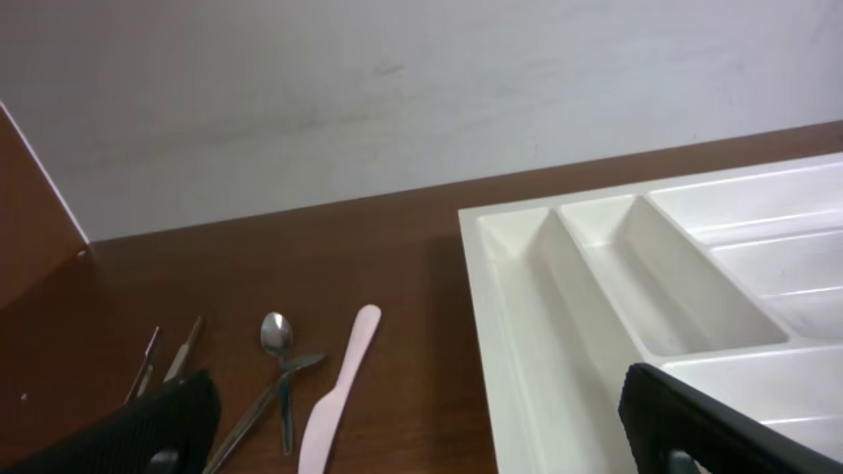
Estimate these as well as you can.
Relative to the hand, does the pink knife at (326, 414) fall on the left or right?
Left
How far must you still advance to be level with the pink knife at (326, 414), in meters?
0.148 meters
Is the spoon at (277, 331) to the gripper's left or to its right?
Left
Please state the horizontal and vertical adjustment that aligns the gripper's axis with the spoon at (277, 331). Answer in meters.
Left by 0.126 meters / down by 0.162 meters
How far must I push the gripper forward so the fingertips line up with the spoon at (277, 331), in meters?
0.225 meters
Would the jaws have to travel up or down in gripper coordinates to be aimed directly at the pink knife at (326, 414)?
Down
